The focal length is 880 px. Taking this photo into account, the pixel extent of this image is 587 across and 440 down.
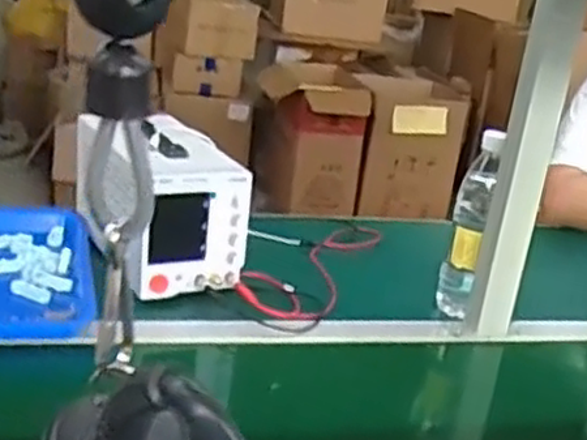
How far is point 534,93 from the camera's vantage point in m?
0.973

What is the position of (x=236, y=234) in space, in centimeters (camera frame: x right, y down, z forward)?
(-6.7, 1.7, 105.3)

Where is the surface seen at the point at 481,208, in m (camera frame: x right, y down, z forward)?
(0.228, -0.014, 1.067)

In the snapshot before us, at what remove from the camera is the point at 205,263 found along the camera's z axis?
1047 millimetres

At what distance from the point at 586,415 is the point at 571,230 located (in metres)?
0.371

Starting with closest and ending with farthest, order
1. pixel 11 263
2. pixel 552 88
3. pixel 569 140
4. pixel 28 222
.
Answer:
pixel 552 88 → pixel 11 263 → pixel 28 222 → pixel 569 140

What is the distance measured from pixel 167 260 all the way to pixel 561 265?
2.759ft

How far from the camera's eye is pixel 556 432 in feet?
4.291

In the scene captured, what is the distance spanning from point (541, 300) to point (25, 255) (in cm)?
93.0

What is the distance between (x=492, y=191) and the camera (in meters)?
1.048

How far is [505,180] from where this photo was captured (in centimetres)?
101.7

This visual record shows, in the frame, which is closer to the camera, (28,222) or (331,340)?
(331,340)

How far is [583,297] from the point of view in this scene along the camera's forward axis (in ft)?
5.153

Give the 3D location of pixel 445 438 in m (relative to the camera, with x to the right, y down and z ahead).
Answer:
(0.195, 0.279, 1.110)

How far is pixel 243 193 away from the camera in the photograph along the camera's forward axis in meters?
1.041

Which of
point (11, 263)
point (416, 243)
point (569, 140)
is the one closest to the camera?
point (11, 263)

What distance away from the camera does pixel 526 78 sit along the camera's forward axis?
3.228ft

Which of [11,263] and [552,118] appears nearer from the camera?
[552,118]

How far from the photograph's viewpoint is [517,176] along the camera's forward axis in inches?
39.40

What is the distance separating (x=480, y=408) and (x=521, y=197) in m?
0.274

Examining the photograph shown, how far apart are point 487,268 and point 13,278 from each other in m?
0.559

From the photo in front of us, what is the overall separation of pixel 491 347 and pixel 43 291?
1.765 feet
